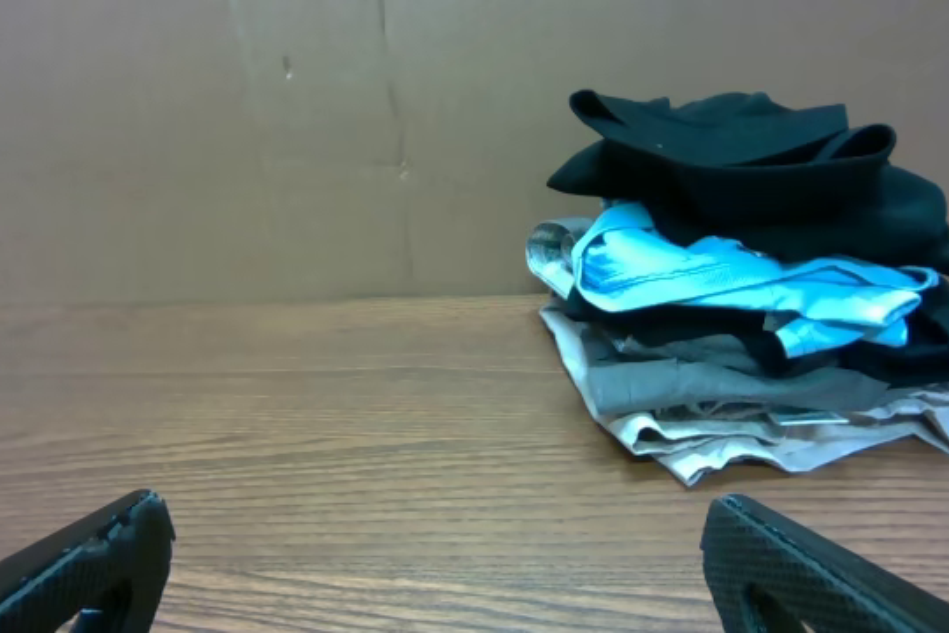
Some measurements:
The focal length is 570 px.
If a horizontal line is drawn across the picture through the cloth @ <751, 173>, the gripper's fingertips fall below it.
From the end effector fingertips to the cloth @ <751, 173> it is 280 mm.
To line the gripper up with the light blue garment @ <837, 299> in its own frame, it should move 224 mm to the right and 53 mm down.
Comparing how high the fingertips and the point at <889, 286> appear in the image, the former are lower.
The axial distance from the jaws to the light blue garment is 222 mm.
